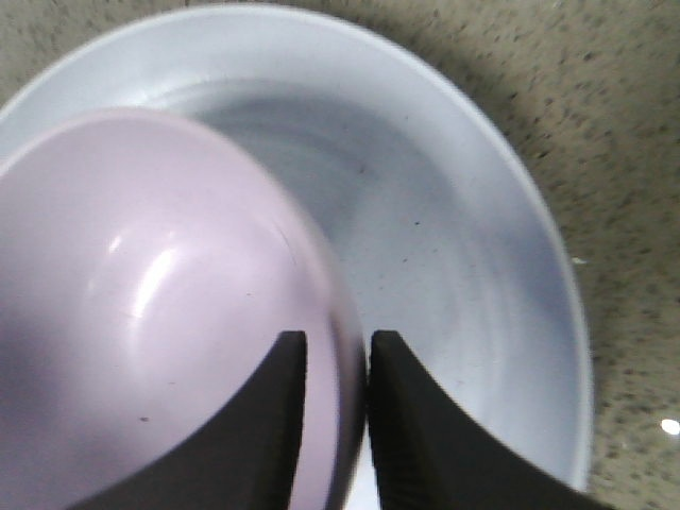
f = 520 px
does the spot at pixel [250, 304] exceed 0.21 metres in distance from the camera
True or false?
=> false
How far does the spot at pixel [181, 456] sit from the spot at pixel [474, 109] in m? Round it. Digits only.
=> 0.11
Judging from the image, how far is the spot at pixel [634, 193] from the spot at pixel [272, 482] in m? Round it. Digits only.
=> 0.14
depth of the spot at pixel [272, 482]
I need it in m. Round it. Digits only.
=> 0.06
How far does the spot at pixel [250, 304] sit from the spot at pixel [517, 265] in m? Round it. Digits only.
=> 0.08
Tell me the distance from the viewpoint to the spot at pixel [309, 307]. I need it in m. Round it. Digits only.
=> 0.15
Tell me if the spot at pixel [181, 456] is beyond 0.03 metres from the camera. True or false?
=> true
